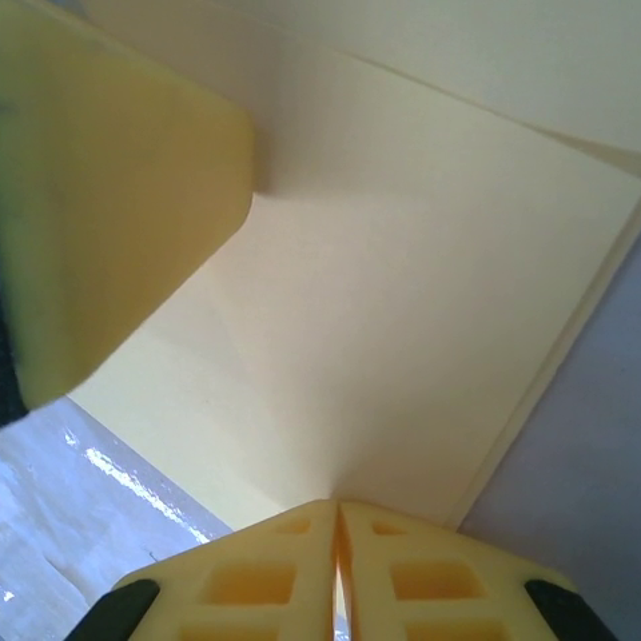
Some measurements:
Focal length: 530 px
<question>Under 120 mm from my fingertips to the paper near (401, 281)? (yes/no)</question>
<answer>yes</answer>
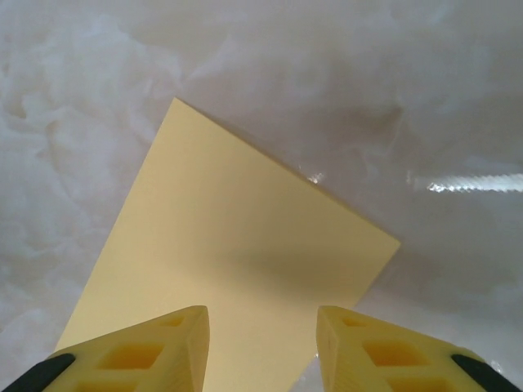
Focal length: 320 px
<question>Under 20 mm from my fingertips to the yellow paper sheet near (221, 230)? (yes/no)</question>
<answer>no</answer>
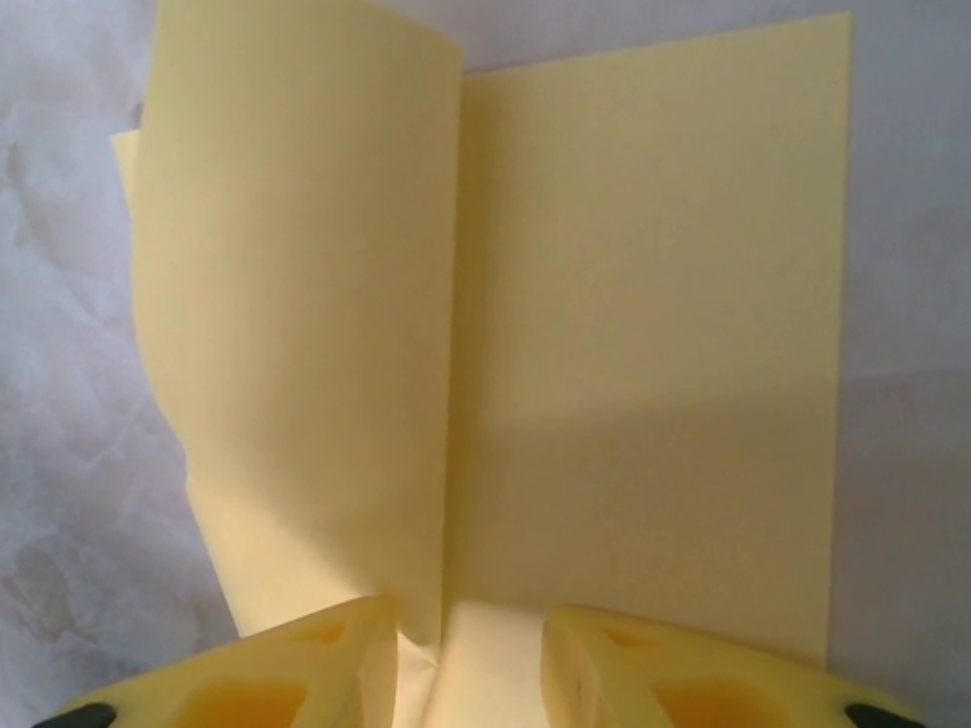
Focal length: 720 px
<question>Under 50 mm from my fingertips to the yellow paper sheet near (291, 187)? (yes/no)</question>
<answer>no</answer>
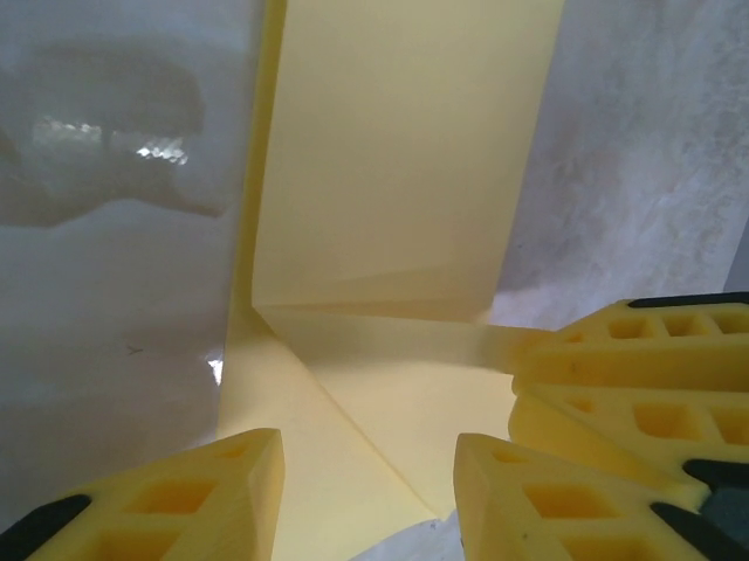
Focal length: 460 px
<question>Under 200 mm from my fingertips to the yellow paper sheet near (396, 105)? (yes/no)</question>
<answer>yes</answer>
